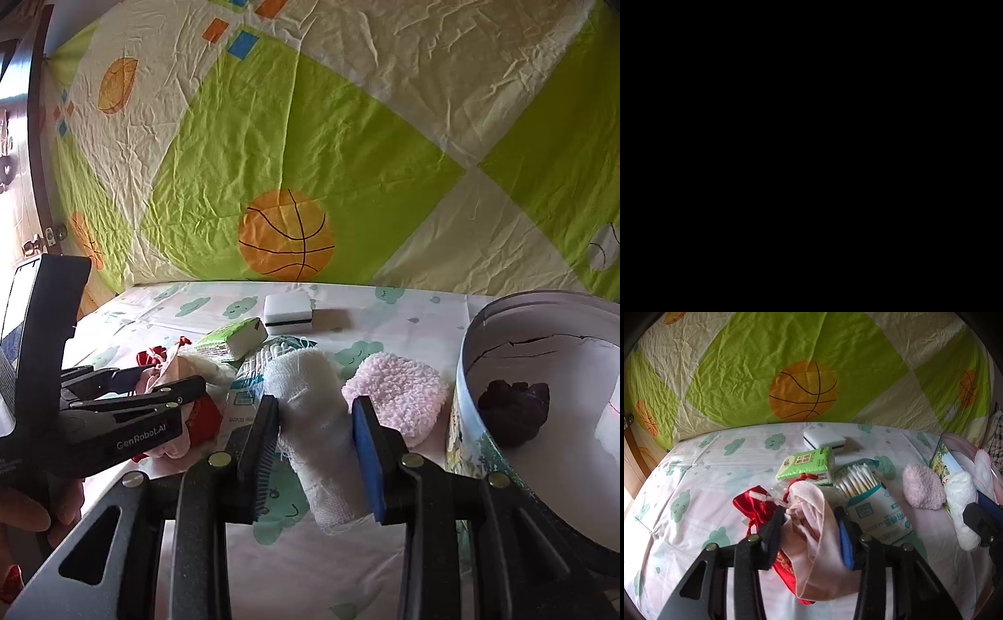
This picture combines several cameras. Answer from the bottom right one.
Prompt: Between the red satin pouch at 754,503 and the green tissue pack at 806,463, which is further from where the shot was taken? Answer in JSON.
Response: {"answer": "green tissue pack"}

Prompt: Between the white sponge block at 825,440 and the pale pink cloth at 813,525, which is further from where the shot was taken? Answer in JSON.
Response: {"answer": "white sponge block"}

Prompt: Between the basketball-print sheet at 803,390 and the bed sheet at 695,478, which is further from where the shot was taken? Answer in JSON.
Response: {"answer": "basketball-print sheet"}

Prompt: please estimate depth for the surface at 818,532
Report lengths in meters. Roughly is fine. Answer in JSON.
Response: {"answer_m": 0.09}

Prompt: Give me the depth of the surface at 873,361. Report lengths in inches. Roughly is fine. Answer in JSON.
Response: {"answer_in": 8}

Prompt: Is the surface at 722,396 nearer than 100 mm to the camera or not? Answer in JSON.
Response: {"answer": false}

